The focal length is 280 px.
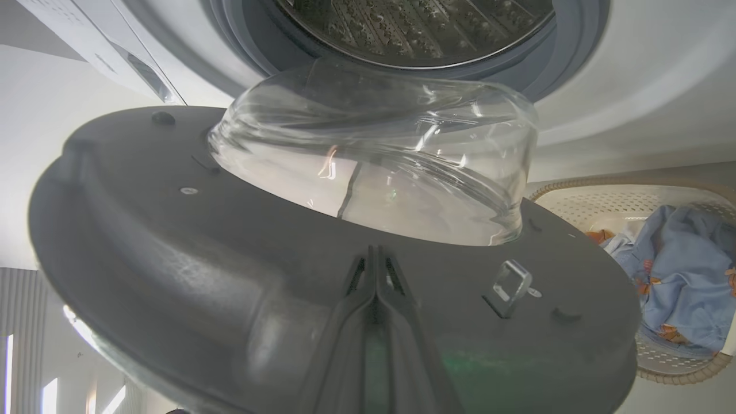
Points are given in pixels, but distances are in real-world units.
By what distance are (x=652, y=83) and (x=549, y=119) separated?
0.114m

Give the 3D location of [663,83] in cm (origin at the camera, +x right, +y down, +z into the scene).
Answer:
(26.6, -13.0, 23.6)

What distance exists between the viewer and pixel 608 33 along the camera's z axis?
21.1 centimetres

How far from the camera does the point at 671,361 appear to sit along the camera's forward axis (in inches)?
13.02

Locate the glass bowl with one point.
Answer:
(374, 155)

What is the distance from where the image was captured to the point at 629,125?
305mm

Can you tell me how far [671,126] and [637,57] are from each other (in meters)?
0.116

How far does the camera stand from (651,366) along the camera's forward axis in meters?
0.328

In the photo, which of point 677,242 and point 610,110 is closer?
point 610,110

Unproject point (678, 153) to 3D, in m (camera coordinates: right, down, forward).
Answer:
(0.371, -0.089, 0.315)

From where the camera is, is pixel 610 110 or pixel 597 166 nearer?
pixel 610 110

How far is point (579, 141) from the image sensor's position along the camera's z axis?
366 millimetres

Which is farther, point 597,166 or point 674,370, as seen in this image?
point 597,166

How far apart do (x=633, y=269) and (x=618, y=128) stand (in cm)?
24.4

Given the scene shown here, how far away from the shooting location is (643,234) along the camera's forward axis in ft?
1.386

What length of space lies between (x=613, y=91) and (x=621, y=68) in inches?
1.56

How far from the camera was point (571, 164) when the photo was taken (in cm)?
44.9

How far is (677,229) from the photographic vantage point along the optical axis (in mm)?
364

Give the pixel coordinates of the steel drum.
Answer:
(414,29)
